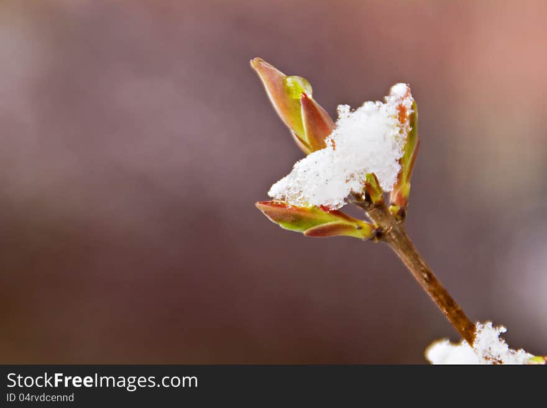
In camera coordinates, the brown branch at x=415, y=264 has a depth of 0.073 meters.
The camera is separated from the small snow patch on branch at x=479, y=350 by 0.073 meters.
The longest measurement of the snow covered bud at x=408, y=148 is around 0.014 meters.
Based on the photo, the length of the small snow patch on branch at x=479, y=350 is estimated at 0.011 meters.
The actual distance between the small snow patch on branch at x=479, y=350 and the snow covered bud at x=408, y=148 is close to 0.021 meters.
